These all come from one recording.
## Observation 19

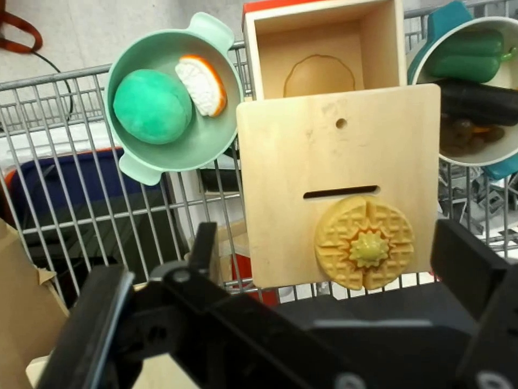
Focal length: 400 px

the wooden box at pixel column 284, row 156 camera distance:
29 centimetres.
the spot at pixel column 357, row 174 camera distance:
30 centimetres.
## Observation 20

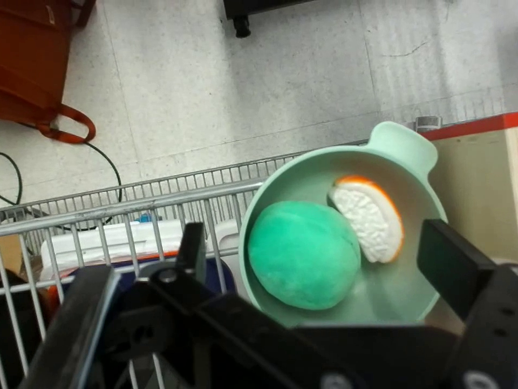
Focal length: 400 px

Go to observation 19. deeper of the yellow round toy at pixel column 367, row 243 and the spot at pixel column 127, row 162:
The spot at pixel column 127, row 162.
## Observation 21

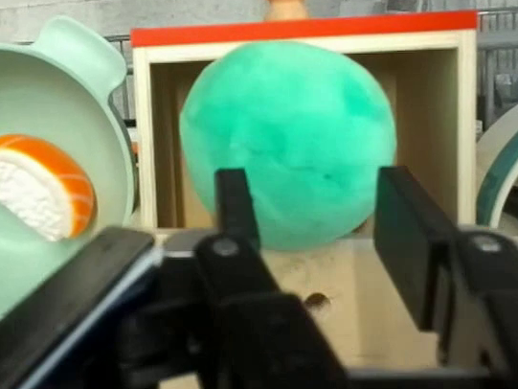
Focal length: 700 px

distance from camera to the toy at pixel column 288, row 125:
19 centimetres.
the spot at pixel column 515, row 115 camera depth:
31 centimetres.
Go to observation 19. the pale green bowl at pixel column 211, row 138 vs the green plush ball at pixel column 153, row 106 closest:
The green plush ball.
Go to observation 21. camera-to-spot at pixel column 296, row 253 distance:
23 centimetres.
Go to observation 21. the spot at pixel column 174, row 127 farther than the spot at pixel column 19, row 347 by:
15 centimetres.
